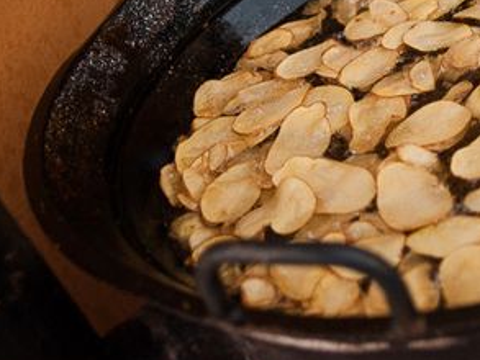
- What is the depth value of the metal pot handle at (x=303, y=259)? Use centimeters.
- Maybe 88.6 cm.
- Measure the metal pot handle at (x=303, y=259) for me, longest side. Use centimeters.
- It comes to about 12.8 cm.
